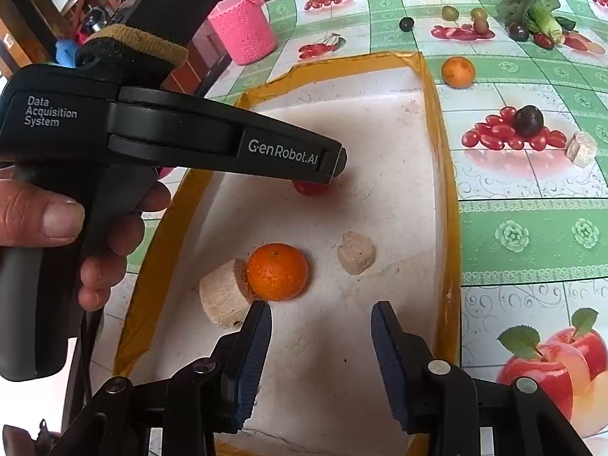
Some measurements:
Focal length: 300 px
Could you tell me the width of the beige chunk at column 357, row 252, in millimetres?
24 millimetres

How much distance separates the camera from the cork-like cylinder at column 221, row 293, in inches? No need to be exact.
6 inches

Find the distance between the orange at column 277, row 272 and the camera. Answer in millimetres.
167 millimetres

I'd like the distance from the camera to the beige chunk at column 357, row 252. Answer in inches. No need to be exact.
7 inches

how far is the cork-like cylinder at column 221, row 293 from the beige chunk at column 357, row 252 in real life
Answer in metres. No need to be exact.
0.08 metres

